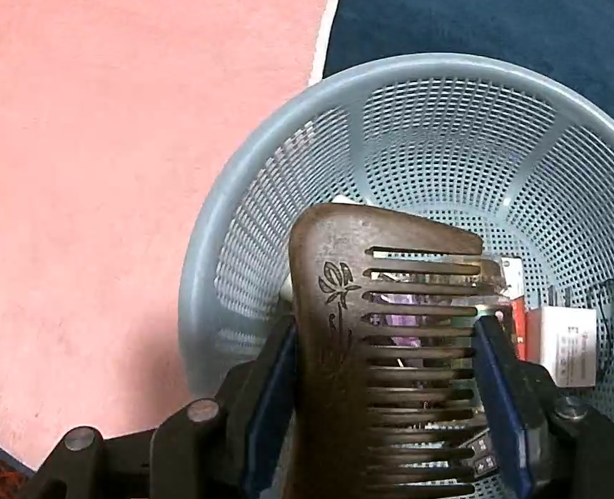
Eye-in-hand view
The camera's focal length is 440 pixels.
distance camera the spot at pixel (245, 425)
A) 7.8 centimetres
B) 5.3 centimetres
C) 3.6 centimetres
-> A
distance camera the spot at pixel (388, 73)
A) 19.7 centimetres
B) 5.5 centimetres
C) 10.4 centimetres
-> A
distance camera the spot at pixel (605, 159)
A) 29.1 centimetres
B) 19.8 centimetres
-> B
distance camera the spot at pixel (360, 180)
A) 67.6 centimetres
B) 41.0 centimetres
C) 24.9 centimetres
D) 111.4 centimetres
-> C
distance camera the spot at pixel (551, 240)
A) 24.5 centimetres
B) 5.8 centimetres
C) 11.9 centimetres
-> A
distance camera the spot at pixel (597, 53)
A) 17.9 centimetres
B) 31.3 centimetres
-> B
